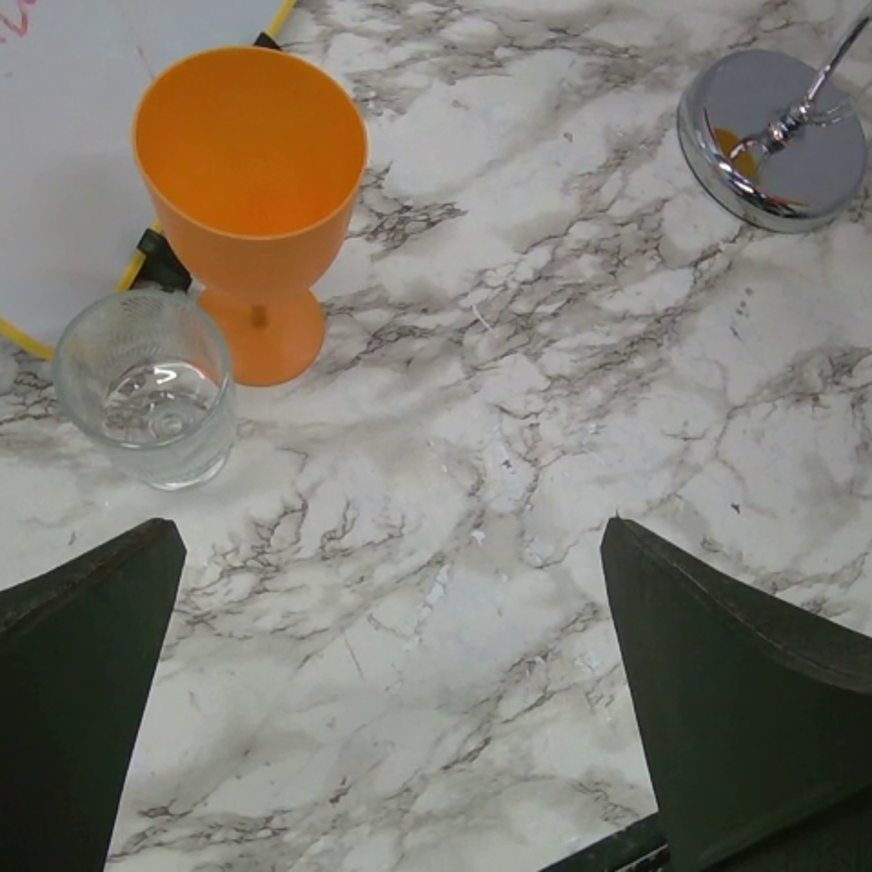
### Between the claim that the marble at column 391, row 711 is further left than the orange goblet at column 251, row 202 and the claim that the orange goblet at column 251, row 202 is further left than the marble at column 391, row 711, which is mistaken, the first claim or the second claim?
The first claim.

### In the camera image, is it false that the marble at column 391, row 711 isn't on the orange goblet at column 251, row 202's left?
No.

